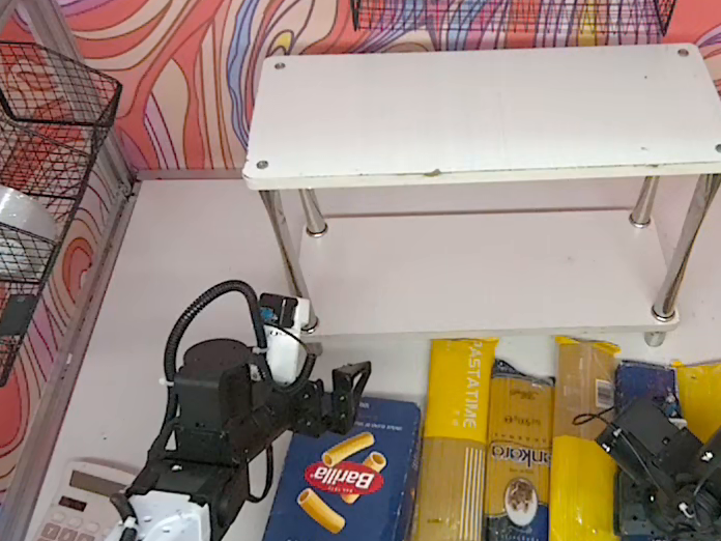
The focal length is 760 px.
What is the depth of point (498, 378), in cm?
97.0
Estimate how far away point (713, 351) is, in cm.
102.0
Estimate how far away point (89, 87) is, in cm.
87.3
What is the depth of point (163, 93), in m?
1.151
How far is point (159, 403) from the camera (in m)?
0.665
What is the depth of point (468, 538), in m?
0.838
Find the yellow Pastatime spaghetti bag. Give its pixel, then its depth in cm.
(453, 468), 89.2 cm
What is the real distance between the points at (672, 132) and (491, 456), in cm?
42.6
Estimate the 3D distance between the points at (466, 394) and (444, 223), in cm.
25.6
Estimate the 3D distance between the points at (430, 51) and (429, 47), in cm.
0.6
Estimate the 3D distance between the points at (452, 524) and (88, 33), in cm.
82.5
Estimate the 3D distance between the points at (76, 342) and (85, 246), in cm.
16.3
